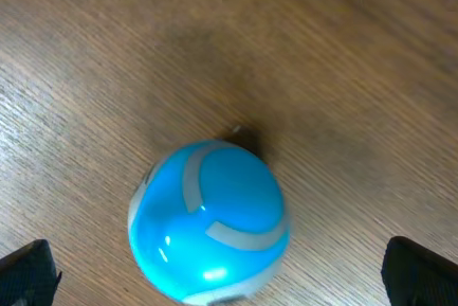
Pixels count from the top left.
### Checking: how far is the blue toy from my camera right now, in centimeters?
10.3 cm

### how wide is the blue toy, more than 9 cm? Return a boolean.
False

